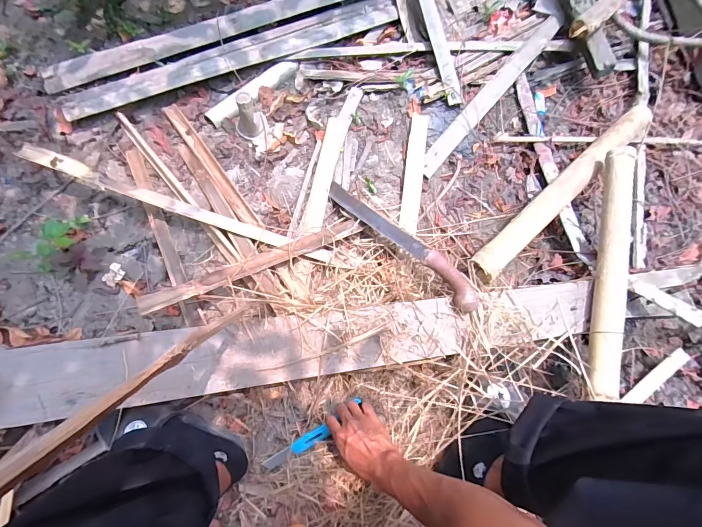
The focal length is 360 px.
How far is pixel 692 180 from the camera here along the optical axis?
2.853ft

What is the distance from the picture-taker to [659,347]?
2.478ft

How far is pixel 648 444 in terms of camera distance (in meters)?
0.36

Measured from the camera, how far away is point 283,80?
3.063 ft

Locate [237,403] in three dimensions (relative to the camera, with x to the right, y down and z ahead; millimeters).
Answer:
(-210, 260, 676)

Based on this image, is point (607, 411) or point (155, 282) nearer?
point (607, 411)

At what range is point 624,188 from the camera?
70.2 centimetres

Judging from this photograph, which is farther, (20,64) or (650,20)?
(650,20)

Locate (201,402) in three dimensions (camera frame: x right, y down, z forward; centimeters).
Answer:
(-27.6, 25.5, 67.0)

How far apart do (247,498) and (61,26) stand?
1.20 meters

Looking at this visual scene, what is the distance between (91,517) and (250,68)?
962 millimetres

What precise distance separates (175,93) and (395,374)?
2.811 ft

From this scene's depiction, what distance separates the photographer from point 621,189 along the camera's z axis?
701 mm

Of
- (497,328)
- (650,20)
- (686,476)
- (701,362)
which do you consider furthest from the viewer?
(650,20)

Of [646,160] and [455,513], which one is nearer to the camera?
[455,513]

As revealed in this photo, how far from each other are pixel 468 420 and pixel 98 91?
3.472 feet

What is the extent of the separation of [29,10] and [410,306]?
1177 millimetres

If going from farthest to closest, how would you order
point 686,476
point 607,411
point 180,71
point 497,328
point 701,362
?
point 180,71
point 701,362
point 497,328
point 607,411
point 686,476

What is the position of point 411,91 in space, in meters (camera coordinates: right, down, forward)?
(0.151, -0.427, 0.905)

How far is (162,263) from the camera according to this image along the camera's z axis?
0.77m

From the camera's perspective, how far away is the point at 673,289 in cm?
72.0

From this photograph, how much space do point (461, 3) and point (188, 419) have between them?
3.987 feet

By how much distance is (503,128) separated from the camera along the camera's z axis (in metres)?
0.91
